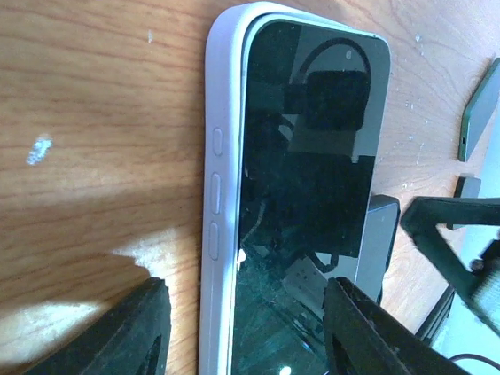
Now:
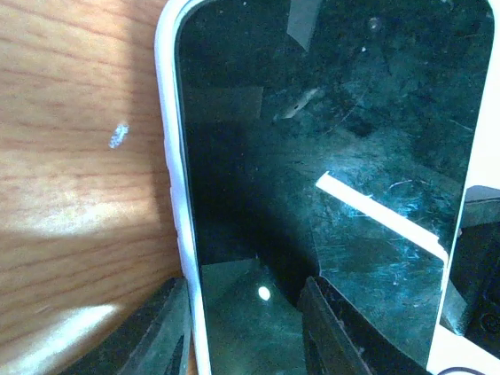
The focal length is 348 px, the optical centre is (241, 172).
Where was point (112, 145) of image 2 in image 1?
[31, 162]
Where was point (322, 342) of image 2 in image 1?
on the gripper
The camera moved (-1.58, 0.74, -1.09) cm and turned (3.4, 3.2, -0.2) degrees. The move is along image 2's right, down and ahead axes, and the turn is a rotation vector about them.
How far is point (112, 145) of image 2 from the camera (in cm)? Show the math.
In image 1: (31, 162)
Lens distortion: small
With the camera's turn undone = (31, 162) rotated by (-3.4, -3.2, 0.2) degrees = (4, 182)
Parallax in x = 4 - 112 = -108 px
Pixels from centre = 4 - 241 = -237 px
Depth = (focal length * move right - pixels from centre * move ahead) / parallax = (348 * (-1.58) - (-237) * (-1.09)) / (-108) = (-549.84 - 258.33) / (-108) = -808.17 / (-108) = 7.5 cm
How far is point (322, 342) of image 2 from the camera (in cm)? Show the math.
In image 1: it moves with the camera, so can't triangulate
Estimated depth ~ 7.7 cm
